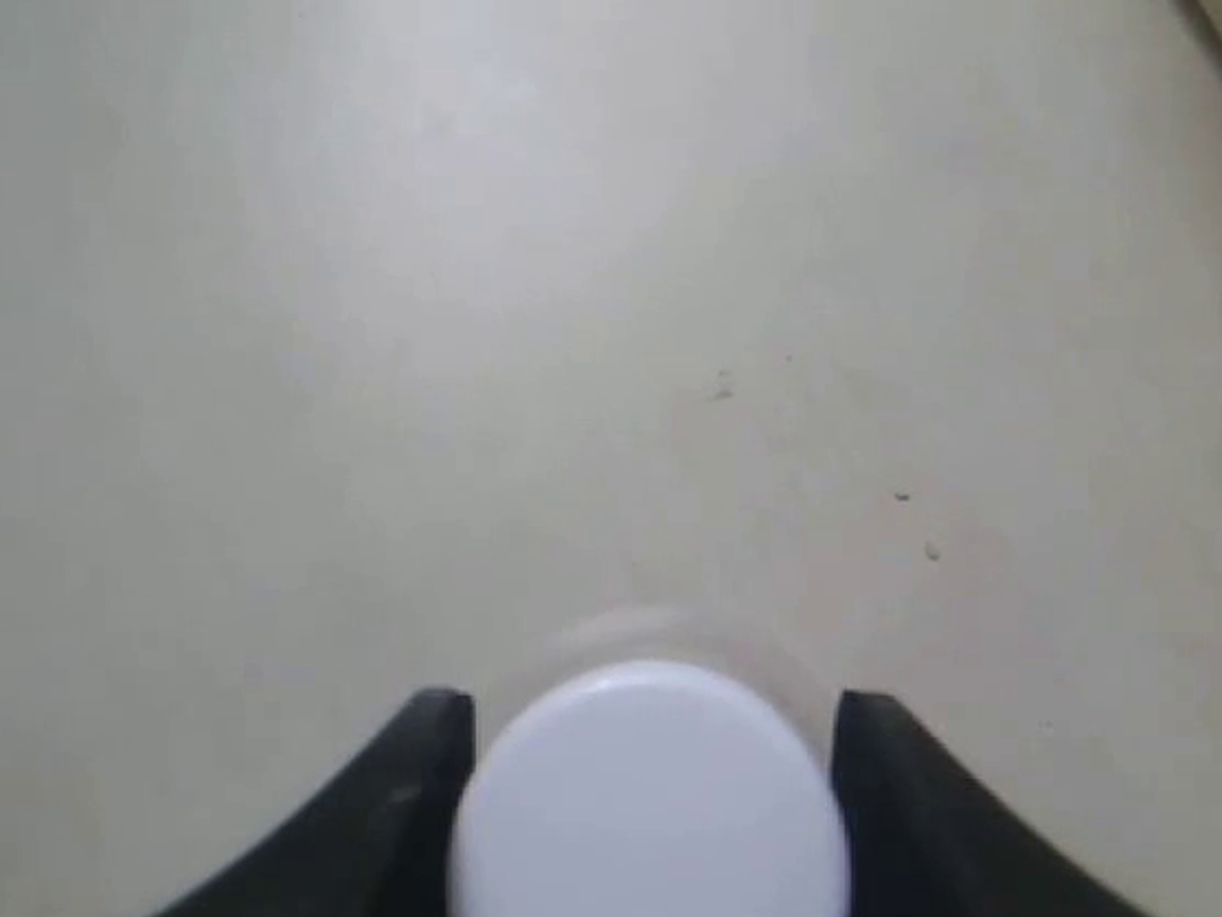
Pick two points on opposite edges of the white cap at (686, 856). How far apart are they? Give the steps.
True span ≈ 3.0 cm
Opposite edges: (450, 856), (845, 856)
Span in pixels = 845 - 450 = 395 px
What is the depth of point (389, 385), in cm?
27.1
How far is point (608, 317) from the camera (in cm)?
27.3
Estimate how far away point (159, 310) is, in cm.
27.7
